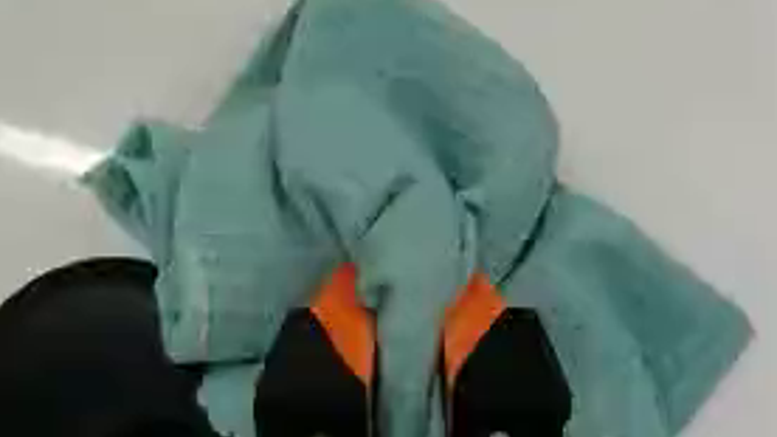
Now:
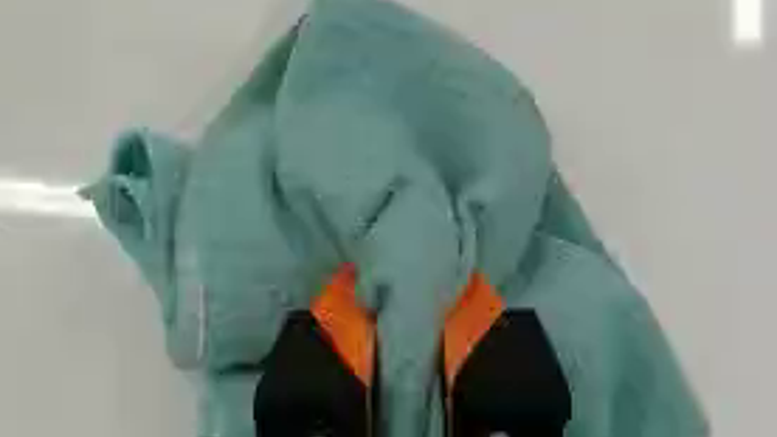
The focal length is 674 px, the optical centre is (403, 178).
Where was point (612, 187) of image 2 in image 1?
out of view
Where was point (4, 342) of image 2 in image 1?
hidden
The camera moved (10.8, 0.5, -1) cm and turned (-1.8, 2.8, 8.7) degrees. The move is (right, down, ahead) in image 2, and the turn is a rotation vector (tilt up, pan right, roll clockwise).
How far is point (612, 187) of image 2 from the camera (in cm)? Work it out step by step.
Same point in image 1: out of view, so can't triangulate
Depth by eye ≈ 24.5 cm
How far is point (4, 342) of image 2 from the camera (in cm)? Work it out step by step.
Same point in image 1: hidden, so can't triangulate
Depth by eye ≈ 22.4 cm
